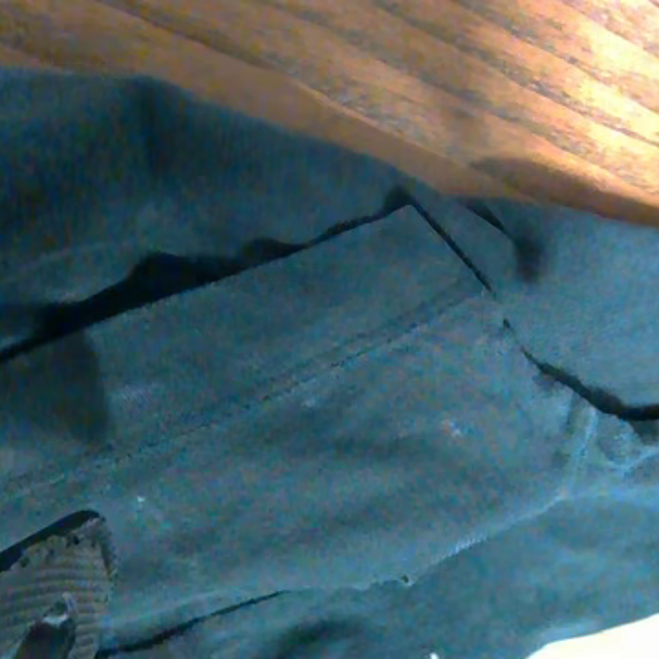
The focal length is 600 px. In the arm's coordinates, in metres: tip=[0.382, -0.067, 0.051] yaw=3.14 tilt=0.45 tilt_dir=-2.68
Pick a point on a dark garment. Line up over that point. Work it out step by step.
Dark garment: pixel (388, 394)
Spot straight below the gripper: (313, 438)
Gap right in the image ≈ 0.018 m
Gap up in the image ≈ 0.008 m
Image right, in the arm's axes = (cos(yaw), sin(yaw)) = (cos(3.14), sin(3.14)) = (-1.000, 0.002)
Image up, in the arm's axes = (-sin(yaw), cos(yaw)) = (-0.002, -1.000)
Move = gap right × image right + gap up × image up = 0.018 × (-1.000, 0.002) + 0.008 × (-0.002, -1.000) = (-0.018, -0.008) m
Target = tip + move = (0.382, -0.067) + (-0.018, -0.008) = (0.364, -0.075) m
Distance to move = √((-0.018)² + (-0.008)²) = 0.01970 m
Lined up before the move (within 0.02 m)? 0.01970 < 0.02, so yes
